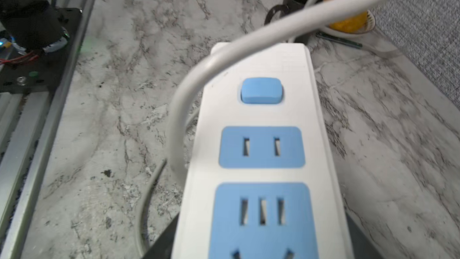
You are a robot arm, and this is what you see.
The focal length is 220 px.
- To pick up the blue button at pixel <261, 89>, how wide is it across (mm)?
- 12 mm
- Range to the power strip at pixel <263, 238> (mm)?
- 64 mm
- If I'm looking through this camera, how far away is the blue button at pixel <261, 89> (mm)?
- 98 mm
- Figure out the length of the blue button at pixel <261, 89>. (in mm)
- 18 mm
